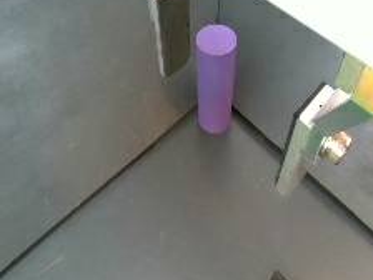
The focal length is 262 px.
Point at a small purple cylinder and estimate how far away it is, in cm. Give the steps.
Position in the image: (217, 79)
Edges: (197, 78), (233, 78)
Span in the image = 233 - 197 = 36 px
Real span ≈ 4.6 cm
Distance from the camera = focal length · real span / span in the image = 262 · 4.6 / 36 = 33.5 cm
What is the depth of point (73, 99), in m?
0.308
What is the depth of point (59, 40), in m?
0.298
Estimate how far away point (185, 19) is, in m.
0.156
